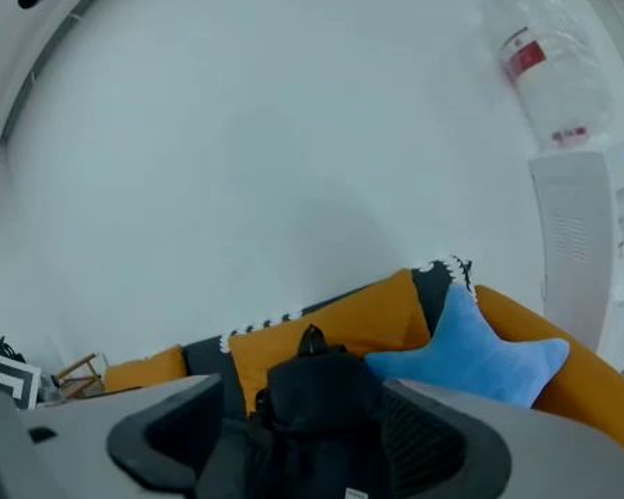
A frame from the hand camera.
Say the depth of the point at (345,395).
around 0.267 meters
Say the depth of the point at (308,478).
around 0.268 meters
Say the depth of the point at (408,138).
around 0.514 meters
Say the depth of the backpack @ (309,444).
around 0.306 meters
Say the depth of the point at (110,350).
around 0.731 meters
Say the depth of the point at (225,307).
around 0.632 meters
